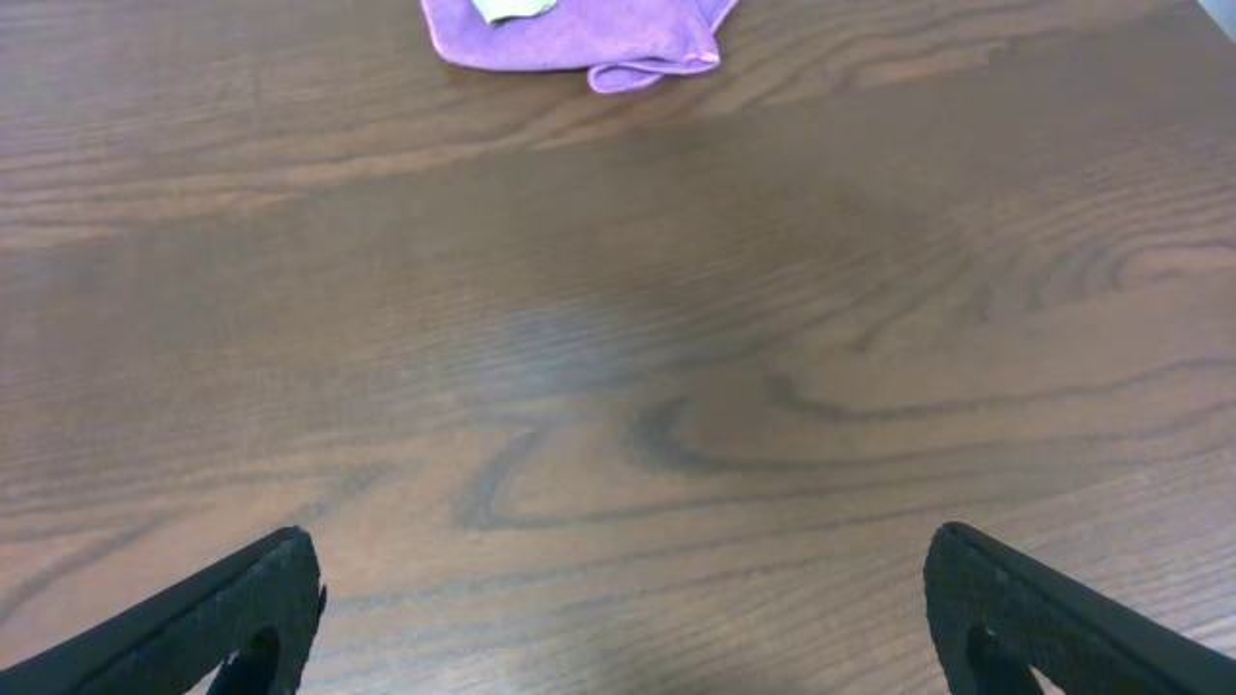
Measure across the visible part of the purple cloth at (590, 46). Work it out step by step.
Real size ≈ 18.3 cm
Opposite edges: (435, 46), (717, 46)
Size in pixels = 717 - 435 = 282 px
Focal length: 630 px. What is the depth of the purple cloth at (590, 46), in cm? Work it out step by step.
Depth = focal length · real size / size in pixels = 630 · 18.3 / 282 = 40.9 cm
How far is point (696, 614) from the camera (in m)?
0.294
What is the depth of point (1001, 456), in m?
0.324
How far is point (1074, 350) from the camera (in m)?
0.346
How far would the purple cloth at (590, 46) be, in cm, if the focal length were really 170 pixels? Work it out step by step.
Depth = focal length · real size / size in pixels = 170 · 18.3 / 282 = 11.0 cm
